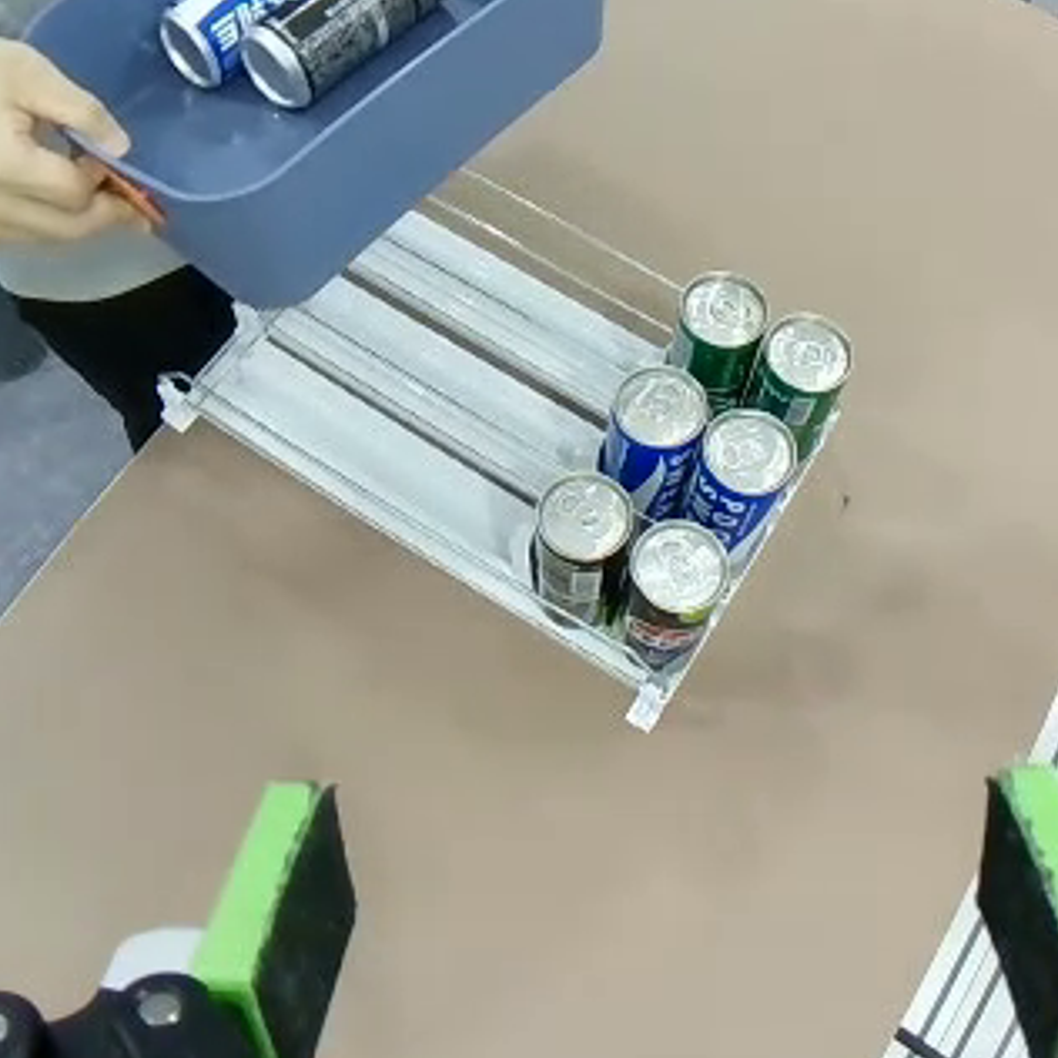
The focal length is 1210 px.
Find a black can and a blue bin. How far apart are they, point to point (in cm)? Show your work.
Black can: at (584, 513), depth: about 63.4 cm
Blue bin: at (266, 192), depth: about 49.6 cm
Offset in the image plane: about 19.7 cm
Depth offset = 63.4 - 49.6 = 13.8 cm
Distance = sqrt(offset in the image plane^2 + depth offset^2) = sqrt(19.7^2 + 13.8^2) = 24.1 cm
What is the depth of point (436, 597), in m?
0.728
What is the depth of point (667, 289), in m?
0.855
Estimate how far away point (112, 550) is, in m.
0.713
